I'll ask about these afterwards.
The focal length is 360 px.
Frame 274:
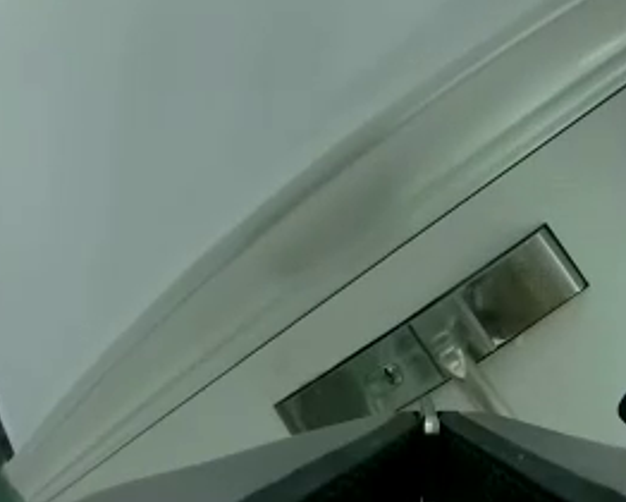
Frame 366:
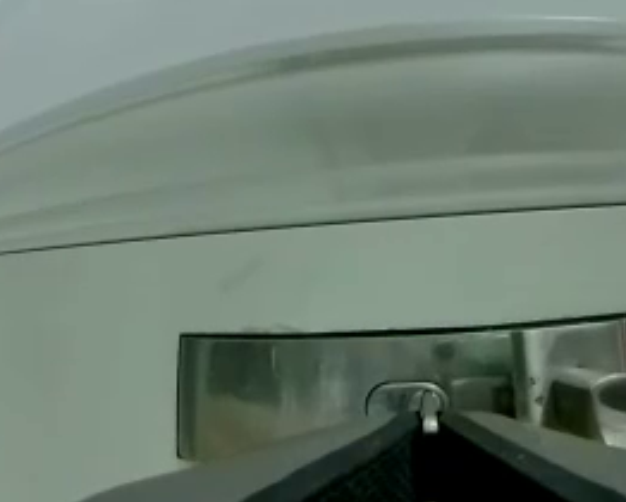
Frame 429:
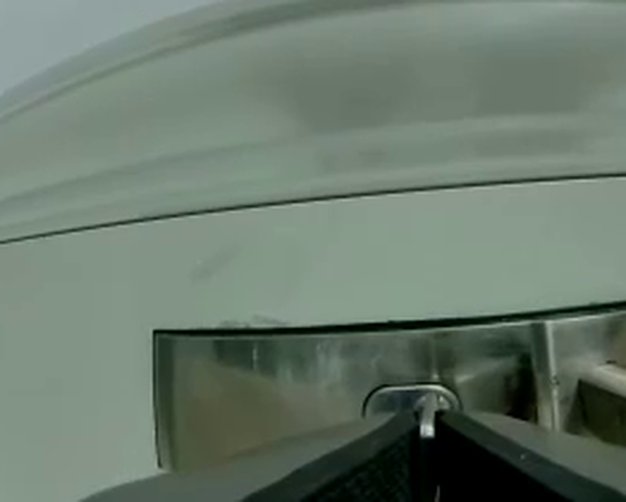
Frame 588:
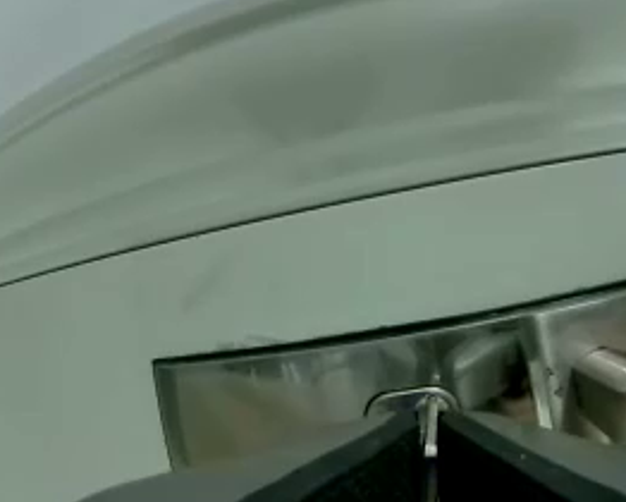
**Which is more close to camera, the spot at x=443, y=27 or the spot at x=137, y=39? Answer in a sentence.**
The spot at x=443, y=27 is nearer the lens.

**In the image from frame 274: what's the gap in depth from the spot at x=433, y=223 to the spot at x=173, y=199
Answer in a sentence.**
I'd say 14 centimetres.

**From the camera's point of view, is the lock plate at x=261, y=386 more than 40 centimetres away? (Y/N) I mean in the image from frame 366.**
N

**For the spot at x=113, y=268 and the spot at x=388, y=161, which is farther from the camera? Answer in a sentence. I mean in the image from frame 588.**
The spot at x=113, y=268 is the farther one.

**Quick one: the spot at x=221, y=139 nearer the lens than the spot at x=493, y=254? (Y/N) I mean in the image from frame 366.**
N

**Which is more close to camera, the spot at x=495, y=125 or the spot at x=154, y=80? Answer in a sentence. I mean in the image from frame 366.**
The spot at x=495, y=125 is closer.

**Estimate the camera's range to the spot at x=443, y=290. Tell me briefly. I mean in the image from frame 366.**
16 centimetres, roughly.

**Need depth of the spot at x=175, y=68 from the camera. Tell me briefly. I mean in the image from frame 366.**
About 24 centimetres from the camera.

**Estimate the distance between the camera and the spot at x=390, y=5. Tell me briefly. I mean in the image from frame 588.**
14 centimetres from the camera.

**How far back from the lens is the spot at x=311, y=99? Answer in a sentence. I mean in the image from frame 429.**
I'd estimate 16 centimetres.

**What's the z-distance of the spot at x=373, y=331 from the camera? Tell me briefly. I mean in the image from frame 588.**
Depth: 15 centimetres.

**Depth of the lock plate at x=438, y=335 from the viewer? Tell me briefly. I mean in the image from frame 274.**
Roughly 31 centimetres.

